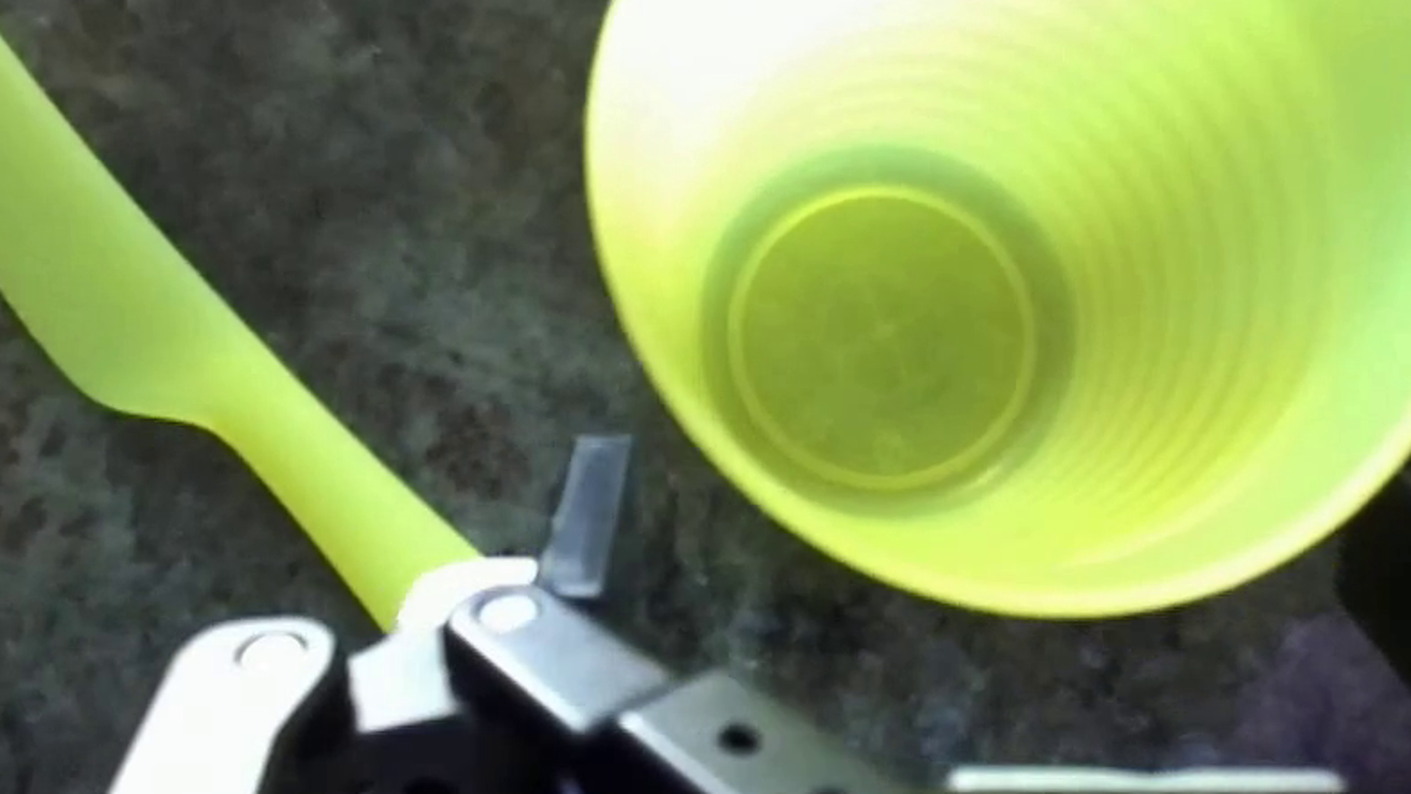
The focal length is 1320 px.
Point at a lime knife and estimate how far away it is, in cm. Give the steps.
Position in the image: (142, 335)
Opposite edges: (65, 372), (188, 261)
Size in pixels = √((188 − 65)² + (372 − 261)²) = 166 px
Physical size ≈ 2.2 cm
Depth = focal length × physical size / size in pixels = 1320 × 2.2 / 166 = 17.5 cm
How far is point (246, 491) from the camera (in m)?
0.182
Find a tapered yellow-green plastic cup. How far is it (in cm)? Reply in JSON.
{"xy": [1043, 169], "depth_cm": 16.1}
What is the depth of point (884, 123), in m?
0.162
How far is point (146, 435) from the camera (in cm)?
18.2
